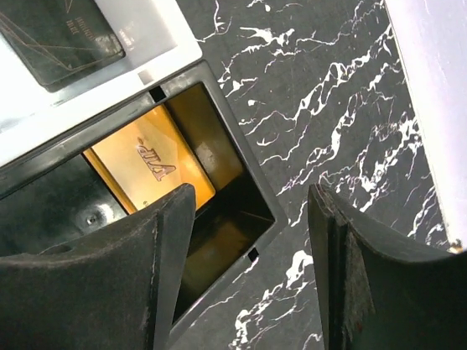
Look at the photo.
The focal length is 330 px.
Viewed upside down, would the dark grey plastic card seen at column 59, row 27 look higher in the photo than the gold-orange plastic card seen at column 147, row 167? no
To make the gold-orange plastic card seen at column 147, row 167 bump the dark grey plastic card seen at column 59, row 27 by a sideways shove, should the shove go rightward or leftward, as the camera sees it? leftward
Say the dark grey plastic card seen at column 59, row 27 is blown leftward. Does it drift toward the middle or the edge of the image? the edge
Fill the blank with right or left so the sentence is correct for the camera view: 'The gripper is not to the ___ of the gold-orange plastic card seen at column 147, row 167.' left
